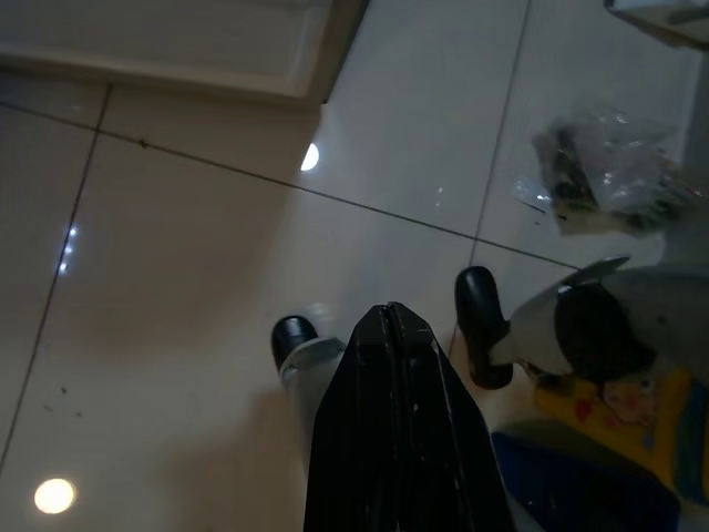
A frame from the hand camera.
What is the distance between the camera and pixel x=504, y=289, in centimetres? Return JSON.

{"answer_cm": 74.1}

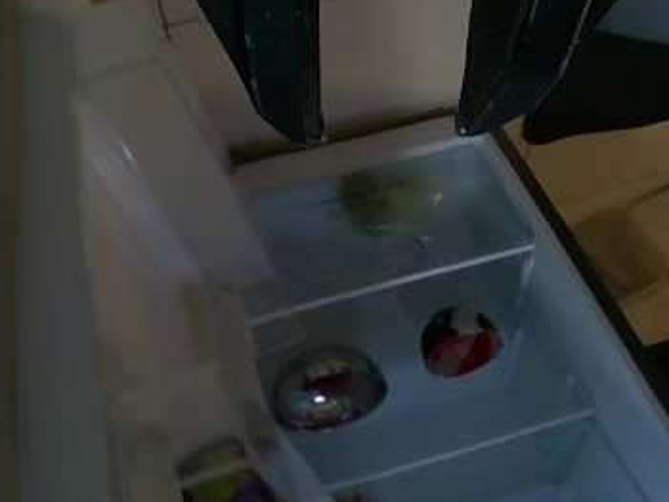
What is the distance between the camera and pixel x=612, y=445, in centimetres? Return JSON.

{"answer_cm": 91.2}

